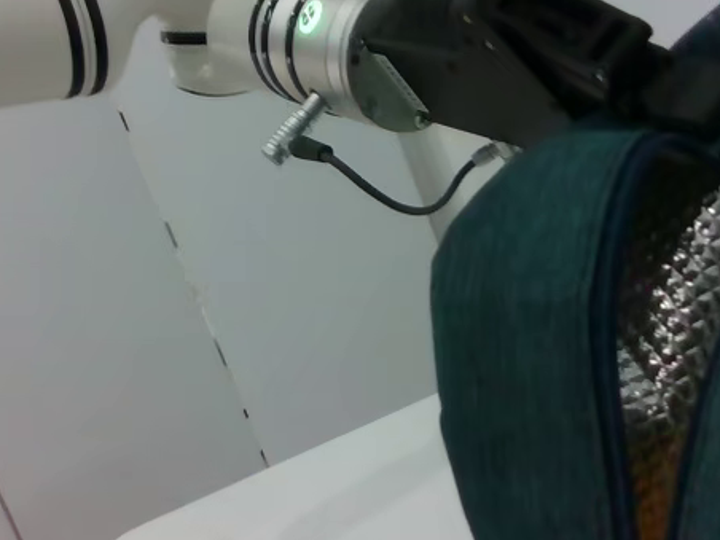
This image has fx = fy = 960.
The estimated depth of the surface at x=139, y=370 from the camera is 4.0 ft.
The estimated depth of the surface at x=140, y=91 from the camera is 3.8 ft.
The estimated depth of the surface at x=176, y=97 from the camera is 3.8 ft.
The estimated depth of the surface at x=150, y=360 from the camera is 4.0 ft.
The estimated depth of the surface at x=284, y=363 from the camera is 4.1 ft.
The estimated depth of the surface at x=359, y=330 from the camera is 4.1 ft.
